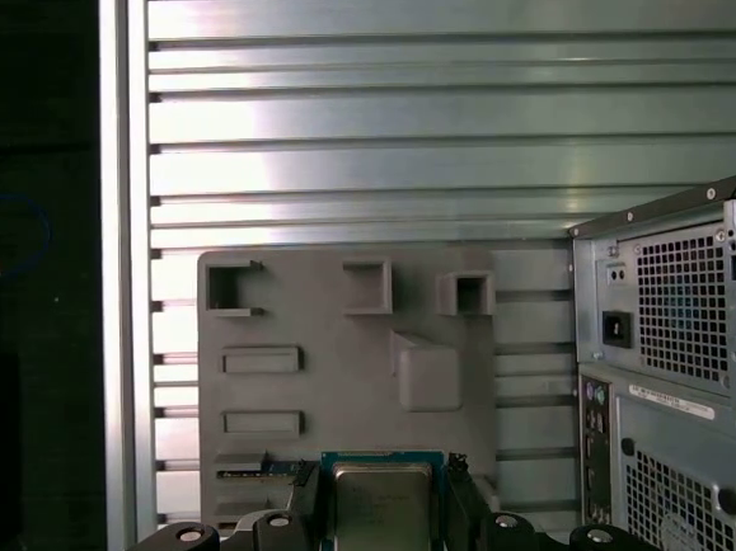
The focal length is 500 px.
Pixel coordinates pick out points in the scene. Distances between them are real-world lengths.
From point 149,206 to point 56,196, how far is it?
103.9cm

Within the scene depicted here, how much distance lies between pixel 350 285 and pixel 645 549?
0.284 m

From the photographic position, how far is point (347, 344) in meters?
0.370

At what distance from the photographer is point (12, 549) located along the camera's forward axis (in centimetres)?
116.7

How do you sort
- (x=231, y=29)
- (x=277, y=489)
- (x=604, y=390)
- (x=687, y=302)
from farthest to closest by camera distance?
(x=231, y=29)
(x=277, y=489)
(x=604, y=390)
(x=687, y=302)

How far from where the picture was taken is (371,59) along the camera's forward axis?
388 millimetres

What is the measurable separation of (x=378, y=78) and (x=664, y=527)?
0.348 metres

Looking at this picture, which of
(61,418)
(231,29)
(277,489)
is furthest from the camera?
(61,418)

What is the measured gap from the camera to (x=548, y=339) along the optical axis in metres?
0.383

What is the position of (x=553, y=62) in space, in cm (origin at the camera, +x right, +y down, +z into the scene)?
(14.3, -16.4, 39.3)

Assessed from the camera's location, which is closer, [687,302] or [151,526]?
[687,302]

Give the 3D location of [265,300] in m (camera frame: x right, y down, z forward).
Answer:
(-0.076, 0.018, 0.370)

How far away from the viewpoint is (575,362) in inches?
15.03

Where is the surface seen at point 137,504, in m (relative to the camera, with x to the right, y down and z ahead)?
(-0.173, 0.173, 0.367)

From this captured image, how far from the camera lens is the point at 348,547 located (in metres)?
0.145

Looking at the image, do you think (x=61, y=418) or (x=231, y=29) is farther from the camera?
(x=61, y=418)

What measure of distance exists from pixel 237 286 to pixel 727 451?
30.5 centimetres

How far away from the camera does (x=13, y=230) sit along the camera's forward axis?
3.944 ft

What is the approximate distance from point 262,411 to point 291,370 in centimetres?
3.8

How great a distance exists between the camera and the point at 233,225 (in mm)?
379

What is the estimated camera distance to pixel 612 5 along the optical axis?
1.303 feet

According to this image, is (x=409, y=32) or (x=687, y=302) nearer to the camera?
(x=687, y=302)

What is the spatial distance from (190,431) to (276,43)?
302mm
